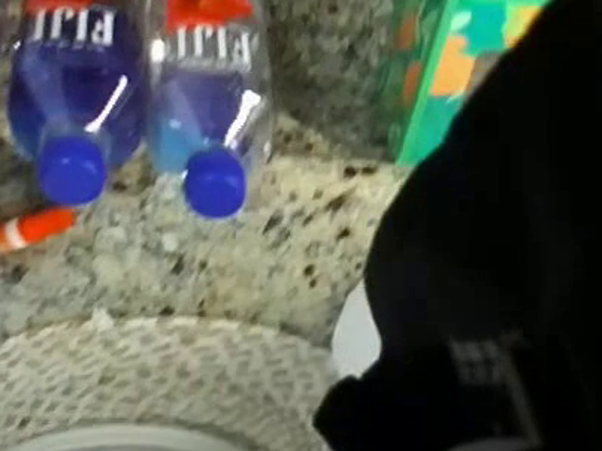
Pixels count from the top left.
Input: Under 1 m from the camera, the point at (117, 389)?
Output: yes
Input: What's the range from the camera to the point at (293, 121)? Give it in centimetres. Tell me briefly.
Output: The camera sees the point at (293, 121) at a depth of 66.0 cm.
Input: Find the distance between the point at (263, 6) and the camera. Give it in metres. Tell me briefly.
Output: The distance from the camera to the point at (263, 6) is 0.646 m.
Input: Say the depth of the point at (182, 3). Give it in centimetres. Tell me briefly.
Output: The distance from the camera to the point at (182, 3) is 60.3 cm.
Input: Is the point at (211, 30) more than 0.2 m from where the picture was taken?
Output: yes
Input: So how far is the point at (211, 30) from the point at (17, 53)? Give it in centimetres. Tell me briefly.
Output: From the point at (211, 30) to the point at (17, 53) it is 9.7 cm.
